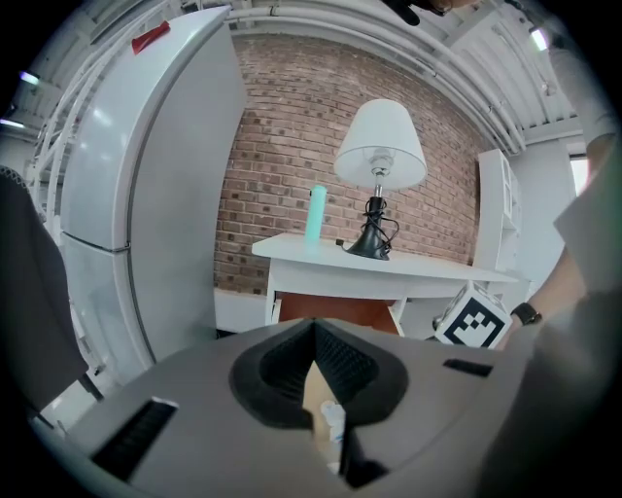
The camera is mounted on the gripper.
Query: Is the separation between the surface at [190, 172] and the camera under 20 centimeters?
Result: no
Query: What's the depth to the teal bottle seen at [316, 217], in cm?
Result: 58.6 centimeters
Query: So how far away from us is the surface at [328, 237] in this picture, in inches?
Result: 32.5 inches
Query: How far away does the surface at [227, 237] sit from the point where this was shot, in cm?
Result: 74.0 centimeters
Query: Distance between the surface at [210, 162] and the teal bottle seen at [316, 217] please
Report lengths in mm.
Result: 505 millimeters
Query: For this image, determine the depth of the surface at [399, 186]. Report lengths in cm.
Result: 31.8 centimeters
